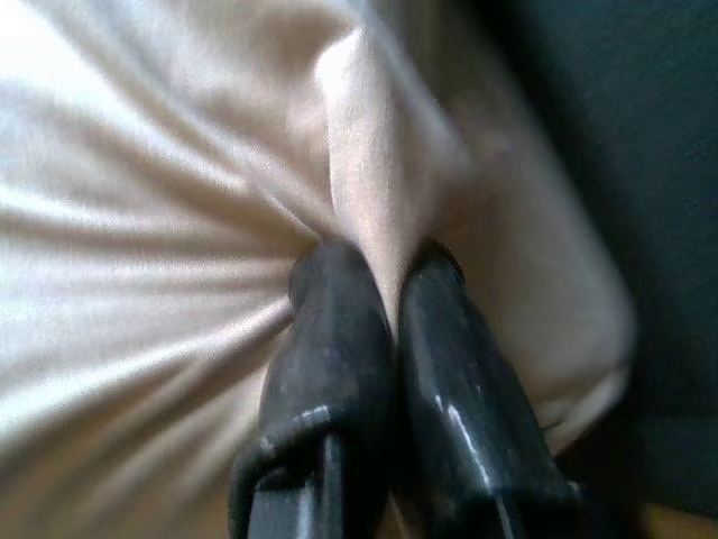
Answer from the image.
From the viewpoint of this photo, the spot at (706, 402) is 7.2 inches away.
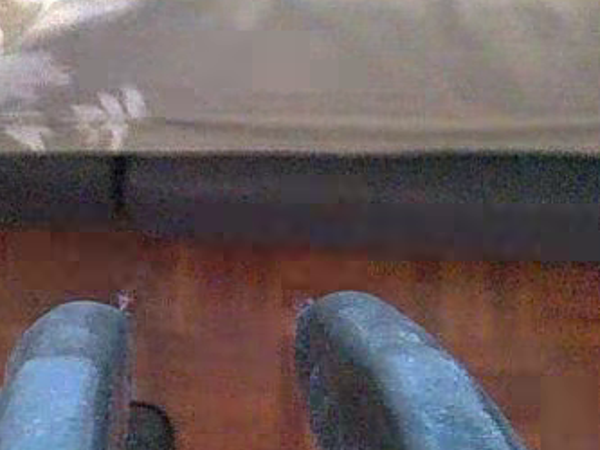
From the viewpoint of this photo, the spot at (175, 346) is 26.3 inches away.
